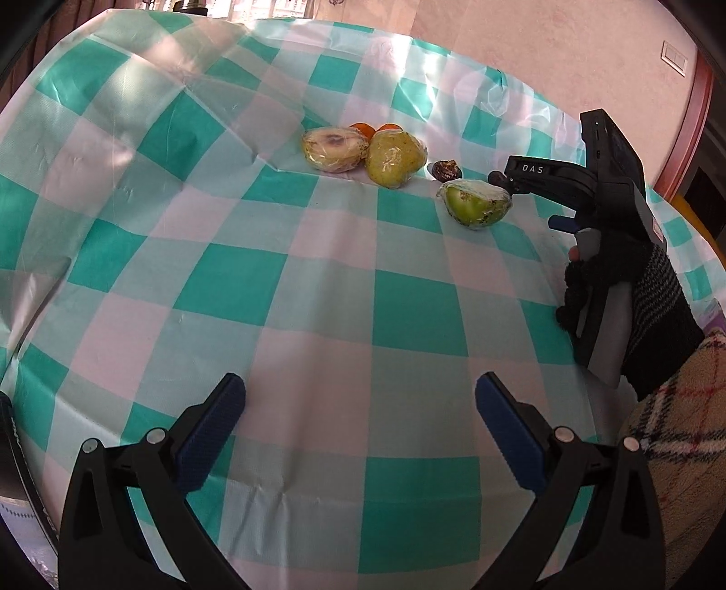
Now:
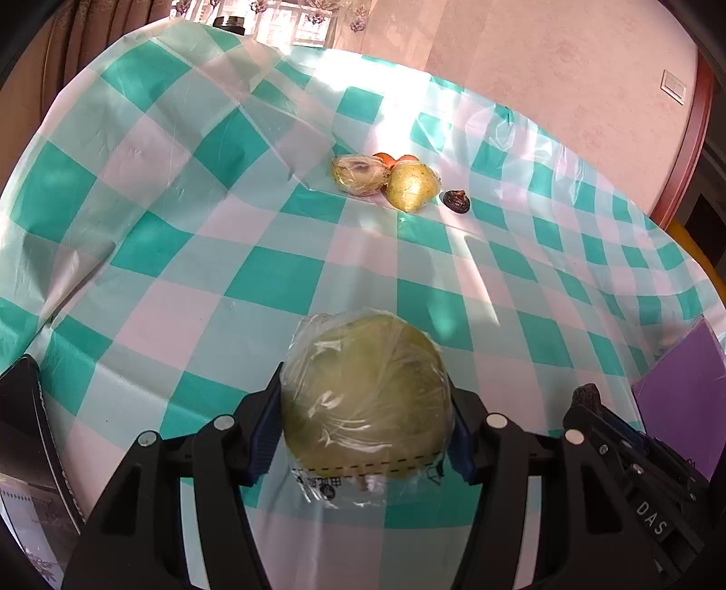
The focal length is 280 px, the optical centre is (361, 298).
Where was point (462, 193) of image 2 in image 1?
[452, 163]
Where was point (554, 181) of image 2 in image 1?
[553, 149]
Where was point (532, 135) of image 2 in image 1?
[527, 100]
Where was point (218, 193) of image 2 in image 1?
[172, 186]
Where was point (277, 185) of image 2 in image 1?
[239, 169]
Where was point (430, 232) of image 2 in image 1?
[417, 209]
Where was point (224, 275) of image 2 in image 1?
[175, 283]
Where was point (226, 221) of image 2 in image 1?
[182, 217]
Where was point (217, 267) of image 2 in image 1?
[168, 273]
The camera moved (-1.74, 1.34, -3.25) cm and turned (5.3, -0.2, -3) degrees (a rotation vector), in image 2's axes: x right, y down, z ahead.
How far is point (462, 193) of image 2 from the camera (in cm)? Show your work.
Match in image 1: (452, 163)
Lens distortion: too large to triangulate
Depth by eye: about 32.6 cm
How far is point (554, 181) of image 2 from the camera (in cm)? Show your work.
Match in image 1: (553, 149)
Lens distortion: too large to triangulate
Depth by eye: about 37.8 cm
